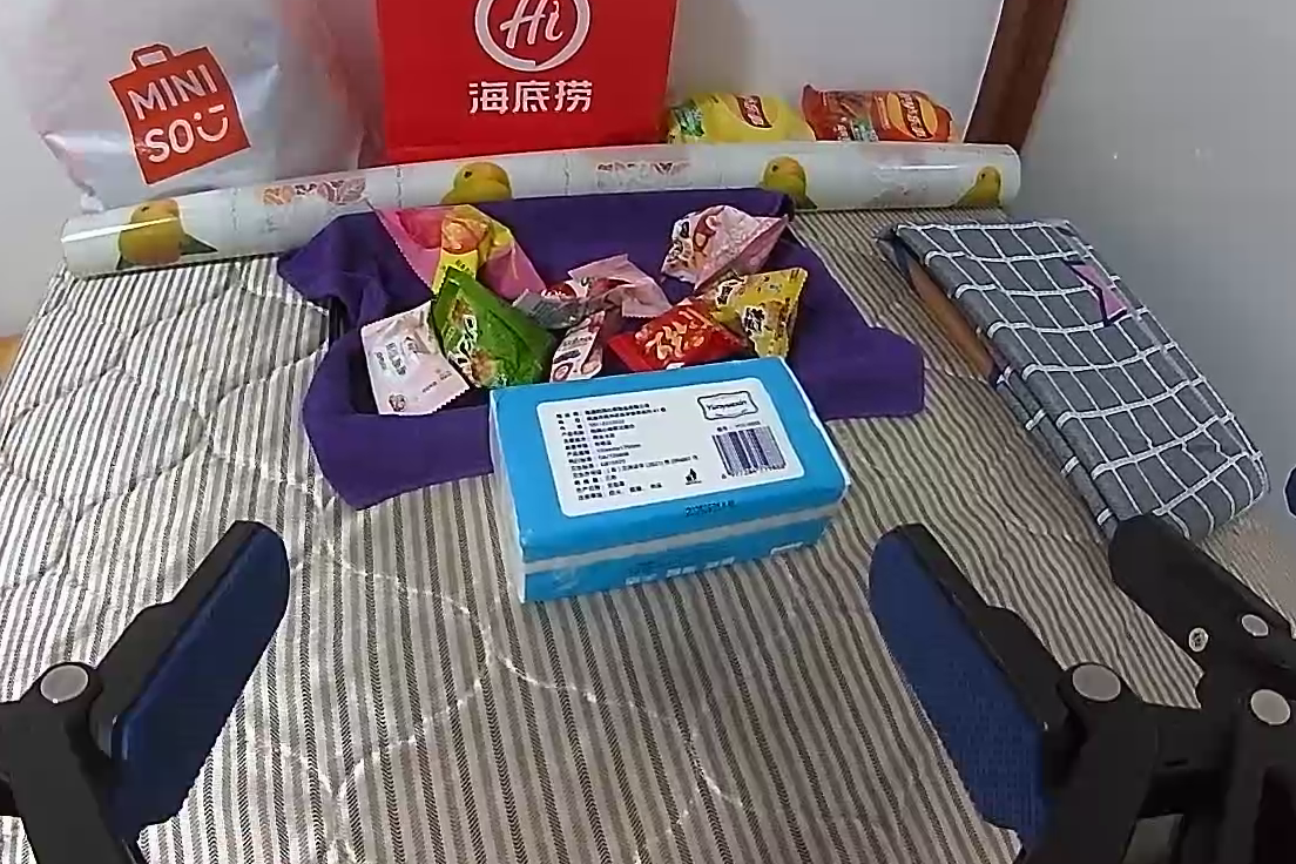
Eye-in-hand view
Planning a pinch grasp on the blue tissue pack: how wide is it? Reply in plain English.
The blue tissue pack is approximately 10.0 centimeters in width.
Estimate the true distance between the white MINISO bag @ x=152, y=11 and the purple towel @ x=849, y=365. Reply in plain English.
A straight line from the white MINISO bag @ x=152, y=11 to the purple towel @ x=849, y=365 would be 50.8 centimeters long.
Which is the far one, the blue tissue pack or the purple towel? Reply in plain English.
Given the blue tissue pack and the purple towel, the farther one from the lens is the purple towel.
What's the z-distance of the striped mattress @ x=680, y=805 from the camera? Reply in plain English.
In camera coordinates, the striped mattress has a depth of 25.0 centimeters.
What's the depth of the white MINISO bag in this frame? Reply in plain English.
Measured from the camera, the white MINISO bag is 38.9 centimeters away.
